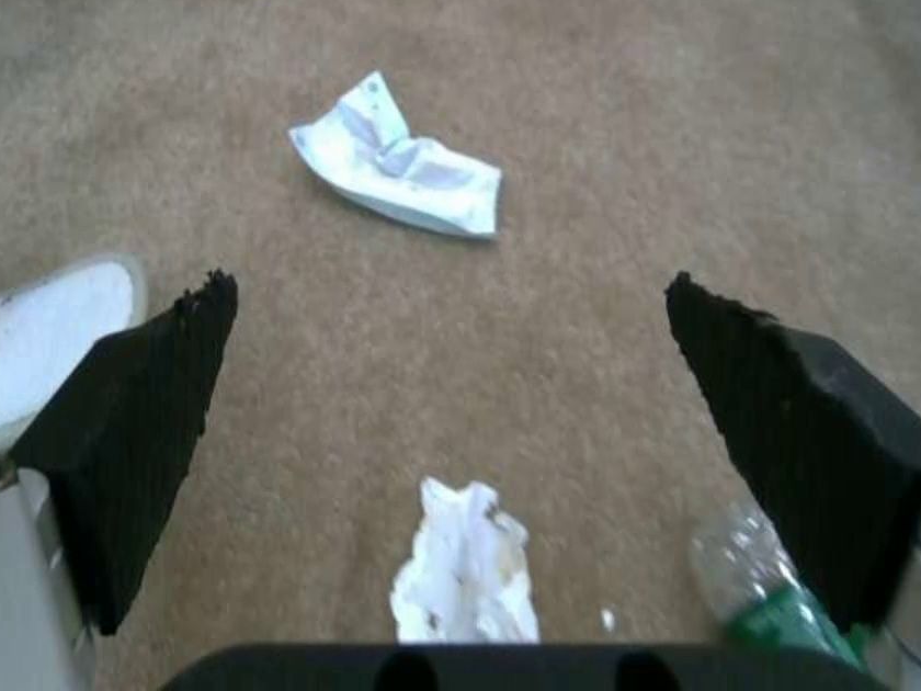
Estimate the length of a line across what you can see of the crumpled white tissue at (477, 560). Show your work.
Real span: about 6.2 cm
Edge pixels: (407, 560), (527, 560)
Span in the image = 527 - 407 = 120 px
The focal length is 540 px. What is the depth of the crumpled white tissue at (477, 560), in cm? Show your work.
Depth = focal length * real span / span in the image = 540 * 6.2 / 120 = 27.9 cm
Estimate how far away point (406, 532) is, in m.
0.290
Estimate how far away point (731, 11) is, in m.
0.582
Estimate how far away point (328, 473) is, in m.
0.304
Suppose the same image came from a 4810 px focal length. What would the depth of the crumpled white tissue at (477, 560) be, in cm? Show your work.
Depth = focal length * real span / span in the image = 4810 * 6.2 / 120 = 248.5 cm
